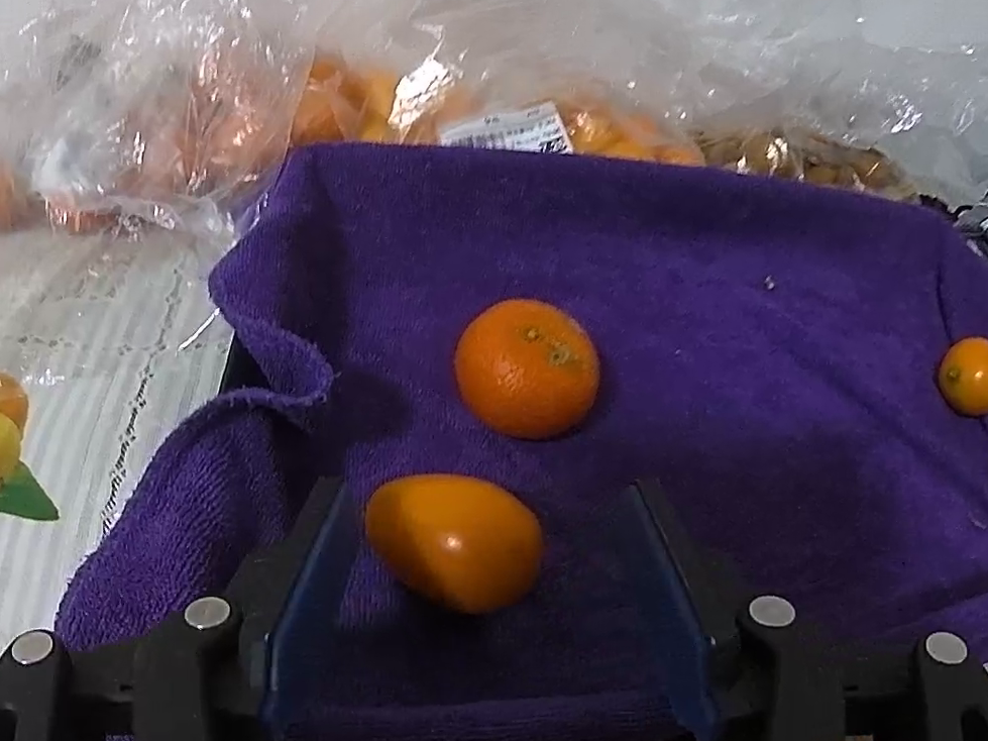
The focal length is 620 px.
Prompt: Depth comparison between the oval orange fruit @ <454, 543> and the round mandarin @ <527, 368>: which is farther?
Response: round mandarin

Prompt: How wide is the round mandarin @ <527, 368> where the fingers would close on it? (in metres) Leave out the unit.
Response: 0.041

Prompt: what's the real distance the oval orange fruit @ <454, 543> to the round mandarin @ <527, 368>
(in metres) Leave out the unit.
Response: 0.054

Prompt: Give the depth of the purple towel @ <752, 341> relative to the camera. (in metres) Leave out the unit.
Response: 0.223

